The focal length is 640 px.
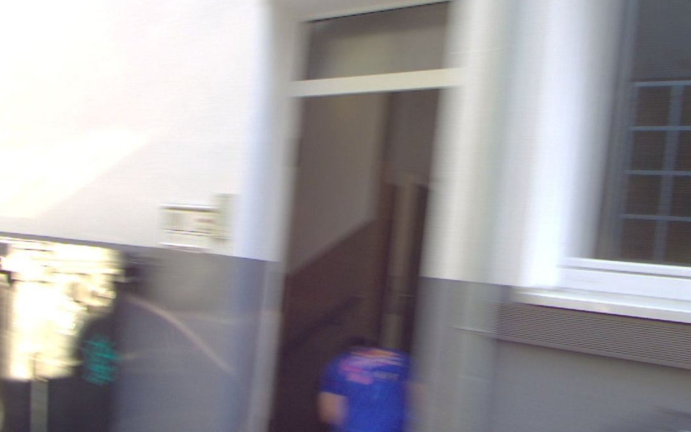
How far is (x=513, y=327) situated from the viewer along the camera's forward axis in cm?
247

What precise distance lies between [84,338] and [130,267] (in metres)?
0.44

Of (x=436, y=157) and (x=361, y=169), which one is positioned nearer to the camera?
(x=361, y=169)

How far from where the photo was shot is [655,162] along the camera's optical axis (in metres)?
2.57

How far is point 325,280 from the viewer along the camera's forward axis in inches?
197

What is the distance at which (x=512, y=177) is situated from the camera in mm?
2632

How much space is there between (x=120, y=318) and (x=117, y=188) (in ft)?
2.85

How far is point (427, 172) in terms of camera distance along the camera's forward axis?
6.12 meters

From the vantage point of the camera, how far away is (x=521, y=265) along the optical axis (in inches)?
100

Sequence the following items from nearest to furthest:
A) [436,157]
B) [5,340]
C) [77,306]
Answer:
[5,340], [77,306], [436,157]

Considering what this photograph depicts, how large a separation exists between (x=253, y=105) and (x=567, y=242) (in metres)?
1.75

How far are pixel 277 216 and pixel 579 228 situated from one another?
165 centimetres

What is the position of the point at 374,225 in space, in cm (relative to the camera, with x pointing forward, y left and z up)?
(480, -22, -7)

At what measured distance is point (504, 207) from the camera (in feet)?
8.59

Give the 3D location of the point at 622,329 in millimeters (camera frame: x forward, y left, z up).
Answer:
(2281, -1022, -398)

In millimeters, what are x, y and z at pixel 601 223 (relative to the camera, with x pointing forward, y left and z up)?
(2650, -1075, -29)

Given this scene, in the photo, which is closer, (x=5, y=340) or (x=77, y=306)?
(x=5, y=340)

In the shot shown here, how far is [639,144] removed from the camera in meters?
2.63

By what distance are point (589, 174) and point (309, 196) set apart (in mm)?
2821

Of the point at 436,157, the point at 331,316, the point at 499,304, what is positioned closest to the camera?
the point at 499,304

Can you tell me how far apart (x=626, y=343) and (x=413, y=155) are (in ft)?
13.3

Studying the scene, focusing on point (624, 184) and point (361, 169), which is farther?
point (361, 169)

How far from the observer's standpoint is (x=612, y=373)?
229 centimetres
